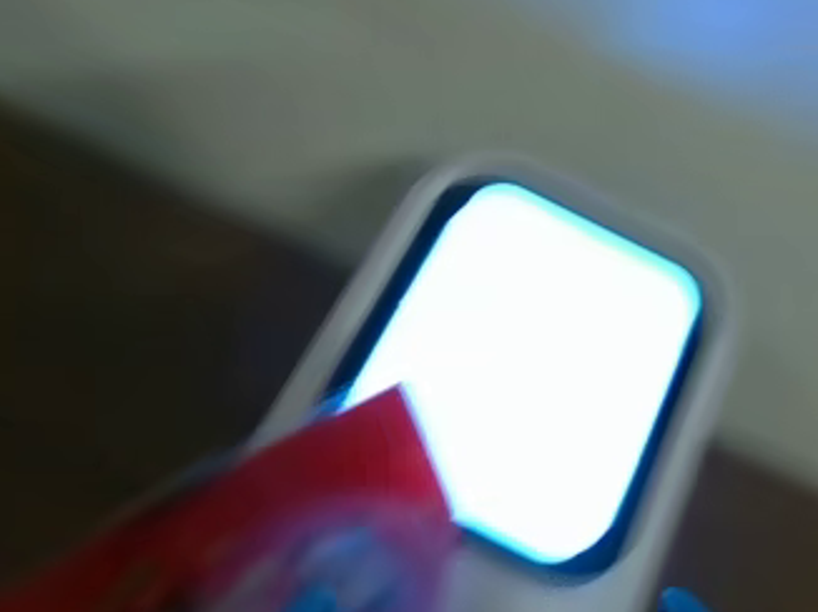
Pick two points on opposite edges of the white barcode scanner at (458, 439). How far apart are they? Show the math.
Real span ≈ 9.8 cm
Opposite edges: (307, 349), (660, 560)
Span in the image = √((660 − 307)² + (560 − 349)²) = 411 px
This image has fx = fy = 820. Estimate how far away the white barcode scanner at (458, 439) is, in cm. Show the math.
Distance = focal length × real span / span in the image = 820 × 9.8 / 411 = 19.6 cm
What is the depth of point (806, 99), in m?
0.216
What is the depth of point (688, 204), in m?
0.245
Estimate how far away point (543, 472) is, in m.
0.191
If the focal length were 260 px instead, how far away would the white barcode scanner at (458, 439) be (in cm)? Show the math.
Distance = focal length × real span / span in the image = 260 × 9.8 / 411 = 6.2 cm
